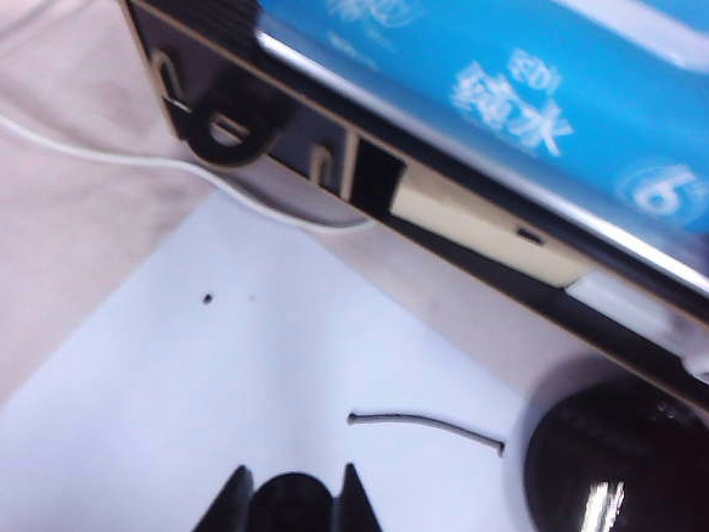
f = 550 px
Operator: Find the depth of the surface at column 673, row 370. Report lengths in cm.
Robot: About 25.6cm.
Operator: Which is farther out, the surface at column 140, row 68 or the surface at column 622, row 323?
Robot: The surface at column 140, row 68.
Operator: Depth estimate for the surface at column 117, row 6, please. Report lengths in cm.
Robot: About 33.9cm.
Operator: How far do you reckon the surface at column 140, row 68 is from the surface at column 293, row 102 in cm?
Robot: About 16.1cm.
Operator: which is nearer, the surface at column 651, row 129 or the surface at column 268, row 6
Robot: The surface at column 651, row 129.
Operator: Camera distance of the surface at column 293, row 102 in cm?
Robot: About 21.4cm.
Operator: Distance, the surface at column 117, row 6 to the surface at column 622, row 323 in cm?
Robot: About 33.7cm.
